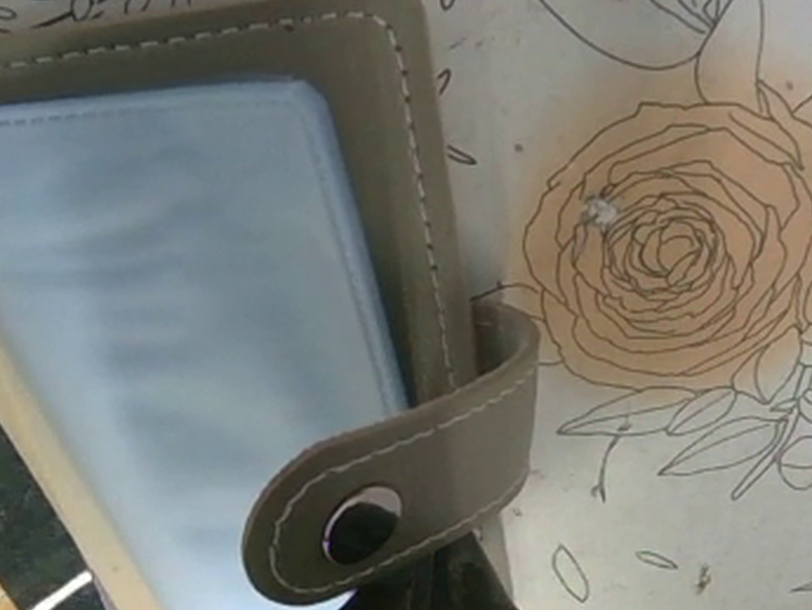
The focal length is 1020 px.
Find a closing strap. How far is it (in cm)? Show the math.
Position in the image: (406, 481)
Endpoints: (269, 594), (535, 365)
Apparent size = sqrt((535 - 269)^2 + (594 - 365)^2) = 351 px
Actual size: about 4.2 cm
Distance = focal length * actual size / apparent size = 1020 * 4.2 / 351 = 12.2 cm
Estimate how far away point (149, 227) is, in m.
0.121
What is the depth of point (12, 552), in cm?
14.7
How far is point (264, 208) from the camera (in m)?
0.119
